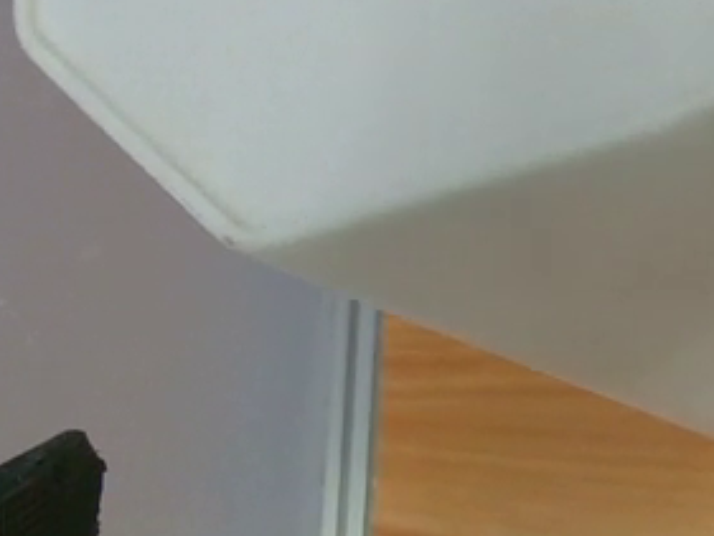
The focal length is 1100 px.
Along the viewing direction, how far away is the spot at (x=329, y=97) in metres? Just the number. Answer: 0.128
Along the viewing direction, how far away is the spot at (x=318, y=336) in metres? Just the number. Answer: 0.505
Along the viewing direction, how far away is the spot at (x=417, y=377) in metres? Just the number. Answer: 0.466
Along the viewing direction, how far away is the spot at (x=417, y=412) in metres? Just the number. Answer: 0.463
Along the viewing direction, how far away is the spot at (x=374, y=39) in metres? Just the number. Answer: 0.126
Along the viewing direction, how far away is the spot at (x=700, y=532) in metres? Just the number. Answer: 0.379
Please report the distance between the lens and the spot at (x=481, y=123). Report lengths in metres. Just the number. Answer: 0.117
